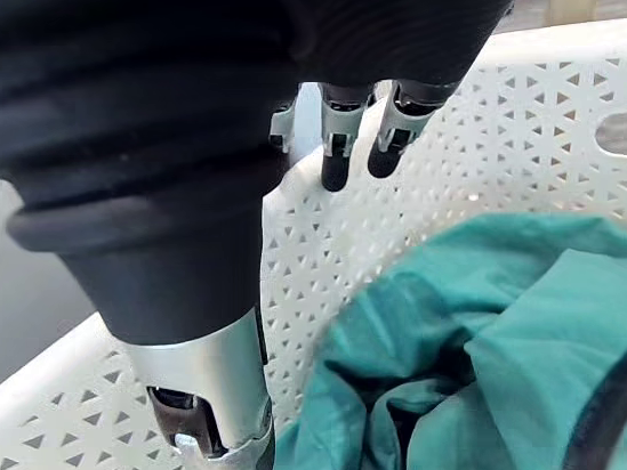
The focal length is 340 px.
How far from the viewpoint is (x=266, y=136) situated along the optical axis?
0.205ft

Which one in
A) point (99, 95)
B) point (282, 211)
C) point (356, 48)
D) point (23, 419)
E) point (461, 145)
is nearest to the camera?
point (99, 95)

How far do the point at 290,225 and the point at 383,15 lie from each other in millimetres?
128

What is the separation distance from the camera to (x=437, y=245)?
8.97 inches

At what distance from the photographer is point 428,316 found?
7.77 inches

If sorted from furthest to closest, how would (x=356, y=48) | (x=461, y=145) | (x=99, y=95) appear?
(x=461, y=145)
(x=356, y=48)
(x=99, y=95)

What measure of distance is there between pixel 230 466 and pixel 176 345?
3.5 centimetres

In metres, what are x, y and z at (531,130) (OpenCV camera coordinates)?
(0.125, -0.060, 0.216)

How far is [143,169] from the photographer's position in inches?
1.92

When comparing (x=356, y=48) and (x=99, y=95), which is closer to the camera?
(x=99, y=95)

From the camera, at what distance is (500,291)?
0.199 m

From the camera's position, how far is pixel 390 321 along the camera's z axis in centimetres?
19.7

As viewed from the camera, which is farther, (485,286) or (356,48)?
(485,286)

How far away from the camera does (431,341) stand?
19.1 cm

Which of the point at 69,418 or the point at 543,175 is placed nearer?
the point at 69,418

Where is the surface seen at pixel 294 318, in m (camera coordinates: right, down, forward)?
(-0.011, 0.048, 0.196)

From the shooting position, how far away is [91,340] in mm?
116

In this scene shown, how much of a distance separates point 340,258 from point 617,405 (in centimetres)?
13.0

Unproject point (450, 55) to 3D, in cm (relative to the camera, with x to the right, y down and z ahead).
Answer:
(2.5, -3.3, 6.8)

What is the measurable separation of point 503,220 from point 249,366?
210 millimetres

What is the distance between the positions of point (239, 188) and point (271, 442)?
6.2 centimetres

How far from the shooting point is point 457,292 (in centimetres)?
20.1

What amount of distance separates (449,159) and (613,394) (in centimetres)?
16.3
